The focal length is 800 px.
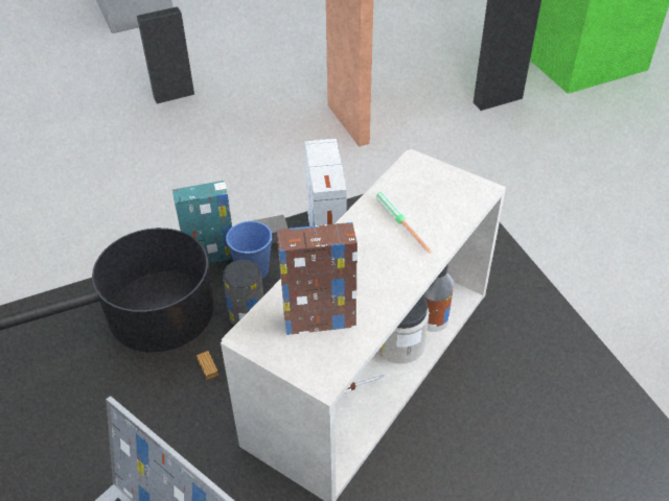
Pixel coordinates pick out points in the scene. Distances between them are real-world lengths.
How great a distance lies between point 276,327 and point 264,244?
44.1cm

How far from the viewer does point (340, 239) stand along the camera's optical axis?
98.0 centimetres

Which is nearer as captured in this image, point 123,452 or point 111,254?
point 123,452

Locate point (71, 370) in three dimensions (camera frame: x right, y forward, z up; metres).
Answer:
(-0.454, 1.378, -0.207)

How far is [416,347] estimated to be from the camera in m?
1.338

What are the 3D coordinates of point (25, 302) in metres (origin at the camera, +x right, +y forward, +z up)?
(-0.576, 1.487, -0.097)

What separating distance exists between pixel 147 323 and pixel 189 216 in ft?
0.728

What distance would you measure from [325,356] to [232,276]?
35.6 centimetres

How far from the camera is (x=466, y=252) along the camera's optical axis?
56.18 inches

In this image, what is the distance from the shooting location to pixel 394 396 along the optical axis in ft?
4.336

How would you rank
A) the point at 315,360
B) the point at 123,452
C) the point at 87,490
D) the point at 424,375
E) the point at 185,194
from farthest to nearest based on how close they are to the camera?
the point at 185,194
the point at 424,375
the point at 87,490
the point at 123,452
the point at 315,360

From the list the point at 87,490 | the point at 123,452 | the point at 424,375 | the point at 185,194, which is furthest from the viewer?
the point at 185,194

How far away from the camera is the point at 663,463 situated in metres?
1.243

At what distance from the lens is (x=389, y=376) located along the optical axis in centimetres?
135.0

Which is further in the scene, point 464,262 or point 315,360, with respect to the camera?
point 464,262

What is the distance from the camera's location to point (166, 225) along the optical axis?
284.8cm

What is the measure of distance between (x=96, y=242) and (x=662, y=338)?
1.901 metres

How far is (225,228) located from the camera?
149.7cm

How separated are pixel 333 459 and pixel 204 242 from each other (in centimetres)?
55.9

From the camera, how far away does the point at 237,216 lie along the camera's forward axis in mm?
2878

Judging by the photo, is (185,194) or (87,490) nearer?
(87,490)

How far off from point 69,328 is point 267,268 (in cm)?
37.4

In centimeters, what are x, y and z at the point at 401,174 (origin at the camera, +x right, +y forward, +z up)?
(11.2, 132.0, 12.5)
